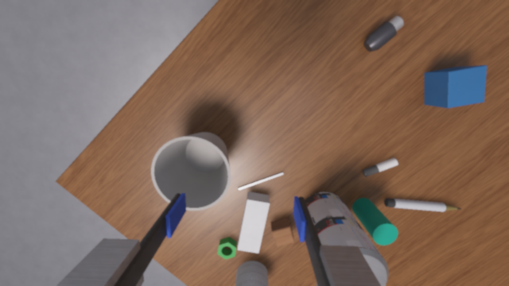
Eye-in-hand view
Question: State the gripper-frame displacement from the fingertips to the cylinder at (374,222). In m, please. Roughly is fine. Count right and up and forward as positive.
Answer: 0.15, -0.10, 0.13

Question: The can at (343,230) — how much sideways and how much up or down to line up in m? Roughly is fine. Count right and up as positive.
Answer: 0.10, -0.08

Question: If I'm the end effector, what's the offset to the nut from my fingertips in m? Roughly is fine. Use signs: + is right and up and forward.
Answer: -0.04, -0.18, 0.18

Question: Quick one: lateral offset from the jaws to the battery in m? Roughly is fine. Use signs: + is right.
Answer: 0.17

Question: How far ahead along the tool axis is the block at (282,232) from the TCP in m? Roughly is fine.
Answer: 0.16

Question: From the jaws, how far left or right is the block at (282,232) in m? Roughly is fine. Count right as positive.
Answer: 0.04

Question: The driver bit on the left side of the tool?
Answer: no

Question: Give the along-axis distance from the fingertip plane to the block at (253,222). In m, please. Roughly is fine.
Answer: 0.16

